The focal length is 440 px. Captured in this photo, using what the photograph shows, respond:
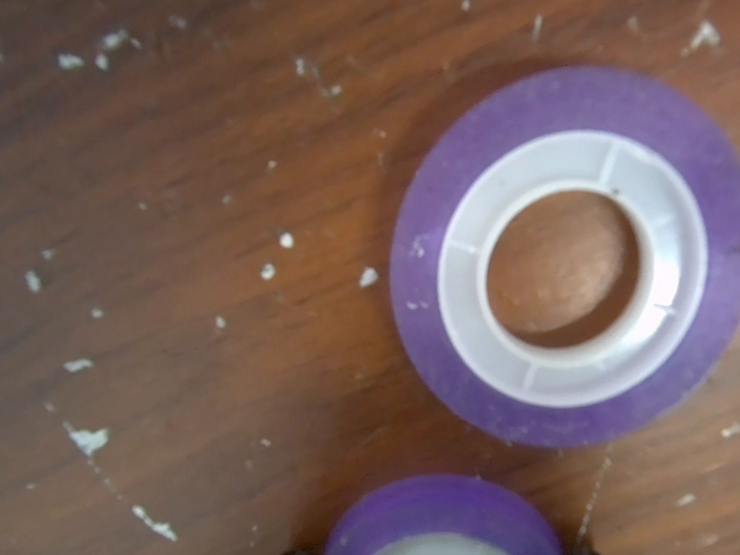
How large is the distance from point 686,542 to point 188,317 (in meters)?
0.104

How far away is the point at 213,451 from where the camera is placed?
0.088 metres

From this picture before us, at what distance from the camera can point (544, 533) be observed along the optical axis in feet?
0.245

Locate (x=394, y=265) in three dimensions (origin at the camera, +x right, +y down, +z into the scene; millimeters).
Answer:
(5, -1, 71)

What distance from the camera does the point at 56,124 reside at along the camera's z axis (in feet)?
0.257

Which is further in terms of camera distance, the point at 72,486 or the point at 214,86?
the point at 72,486

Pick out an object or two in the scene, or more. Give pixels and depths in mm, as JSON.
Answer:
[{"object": "table", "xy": [89, 192], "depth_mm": 80}]

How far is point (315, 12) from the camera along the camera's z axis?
6.8 centimetres

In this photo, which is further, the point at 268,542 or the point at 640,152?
the point at 268,542

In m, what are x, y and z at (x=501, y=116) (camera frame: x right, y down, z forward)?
(0.020, -0.022, 0.063)

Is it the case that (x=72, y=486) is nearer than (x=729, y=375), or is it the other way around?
(x=729, y=375)

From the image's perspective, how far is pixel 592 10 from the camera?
60 millimetres

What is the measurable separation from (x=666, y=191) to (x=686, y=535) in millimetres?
66

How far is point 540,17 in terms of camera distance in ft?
0.203

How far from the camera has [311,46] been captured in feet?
0.226

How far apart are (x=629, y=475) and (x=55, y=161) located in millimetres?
111

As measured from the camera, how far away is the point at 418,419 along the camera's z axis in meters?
0.078
